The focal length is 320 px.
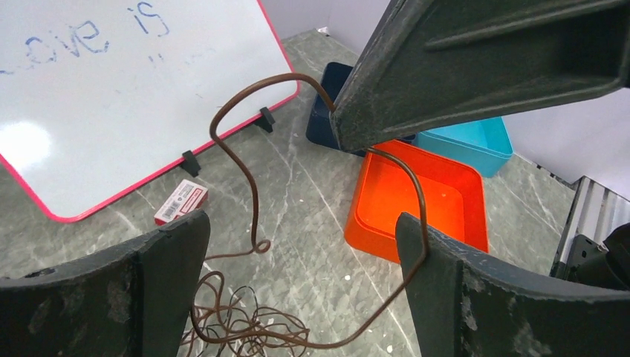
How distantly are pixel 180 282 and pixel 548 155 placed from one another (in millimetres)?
801

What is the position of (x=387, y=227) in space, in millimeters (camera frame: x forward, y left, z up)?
(479, -109, -70)

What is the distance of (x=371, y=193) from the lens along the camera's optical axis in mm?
515

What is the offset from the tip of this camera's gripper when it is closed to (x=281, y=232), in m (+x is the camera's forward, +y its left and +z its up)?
(0.290, 0.039, -0.053)

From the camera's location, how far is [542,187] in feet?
2.01

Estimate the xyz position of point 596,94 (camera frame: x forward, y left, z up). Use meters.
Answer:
(0.088, -0.078, 0.024)

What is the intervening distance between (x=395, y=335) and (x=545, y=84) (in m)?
0.36

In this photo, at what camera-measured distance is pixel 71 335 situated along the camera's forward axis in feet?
0.21

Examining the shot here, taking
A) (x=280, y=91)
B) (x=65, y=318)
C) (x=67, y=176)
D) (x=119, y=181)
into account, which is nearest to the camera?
(x=65, y=318)

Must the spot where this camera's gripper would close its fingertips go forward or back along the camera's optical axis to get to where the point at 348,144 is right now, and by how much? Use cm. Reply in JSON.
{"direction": "back", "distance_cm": 5.2}

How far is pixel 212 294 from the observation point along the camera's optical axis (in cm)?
37.0

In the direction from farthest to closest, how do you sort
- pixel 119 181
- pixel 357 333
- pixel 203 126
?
pixel 203 126 > pixel 119 181 > pixel 357 333

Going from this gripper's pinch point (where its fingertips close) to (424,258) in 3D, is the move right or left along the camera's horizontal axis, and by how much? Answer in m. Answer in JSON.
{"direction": "right", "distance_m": 0.044}

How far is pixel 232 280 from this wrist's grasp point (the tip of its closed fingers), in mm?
272

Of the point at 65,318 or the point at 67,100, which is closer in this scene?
the point at 65,318

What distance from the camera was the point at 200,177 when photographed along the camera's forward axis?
1.540 ft

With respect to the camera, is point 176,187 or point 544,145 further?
point 544,145

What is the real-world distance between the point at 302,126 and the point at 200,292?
1.092ft

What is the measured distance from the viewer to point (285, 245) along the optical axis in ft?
1.41

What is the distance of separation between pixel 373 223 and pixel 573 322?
1.421 feet

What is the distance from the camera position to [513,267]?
0.09 meters

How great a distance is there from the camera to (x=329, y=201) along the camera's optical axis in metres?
0.49

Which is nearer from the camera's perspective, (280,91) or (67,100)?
(67,100)

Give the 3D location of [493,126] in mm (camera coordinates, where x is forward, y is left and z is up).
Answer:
(656, -370, 112)

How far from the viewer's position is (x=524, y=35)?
0.292 feet

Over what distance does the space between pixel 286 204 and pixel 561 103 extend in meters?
0.40

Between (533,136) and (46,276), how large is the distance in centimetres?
82.2
